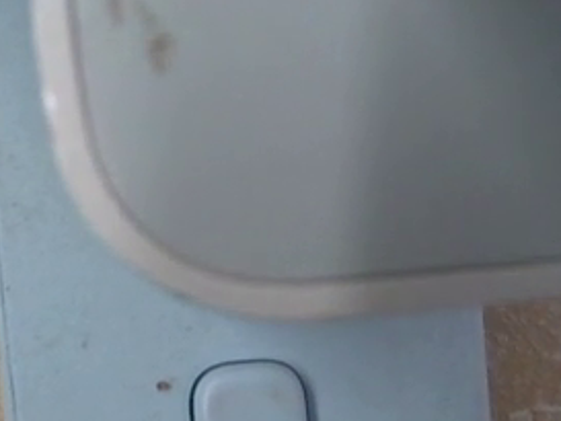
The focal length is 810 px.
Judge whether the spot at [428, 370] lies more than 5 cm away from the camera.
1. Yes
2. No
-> 1
